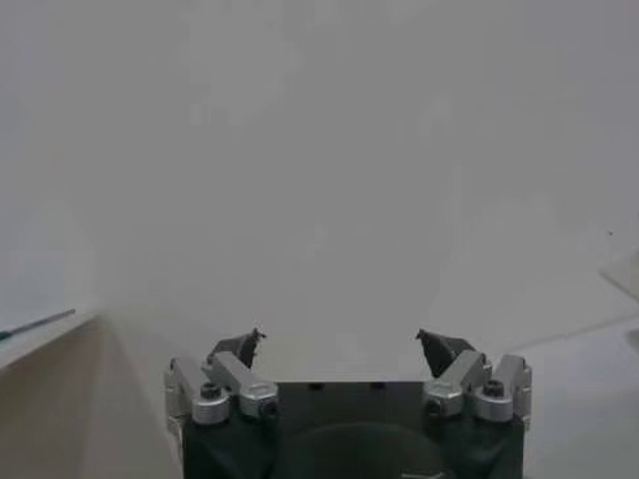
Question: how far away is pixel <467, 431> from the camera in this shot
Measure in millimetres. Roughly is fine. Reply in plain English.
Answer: The depth is 140 millimetres.

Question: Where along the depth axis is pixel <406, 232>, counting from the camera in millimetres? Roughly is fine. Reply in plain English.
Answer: It's roughly 617 millimetres from the lens.

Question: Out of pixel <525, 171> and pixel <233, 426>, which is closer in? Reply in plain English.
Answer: Closer: pixel <233, 426>

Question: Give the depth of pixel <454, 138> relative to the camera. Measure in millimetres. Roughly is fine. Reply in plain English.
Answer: Depth: 589 millimetres.

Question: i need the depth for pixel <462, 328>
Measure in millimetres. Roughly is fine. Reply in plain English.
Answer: Roughly 642 millimetres.

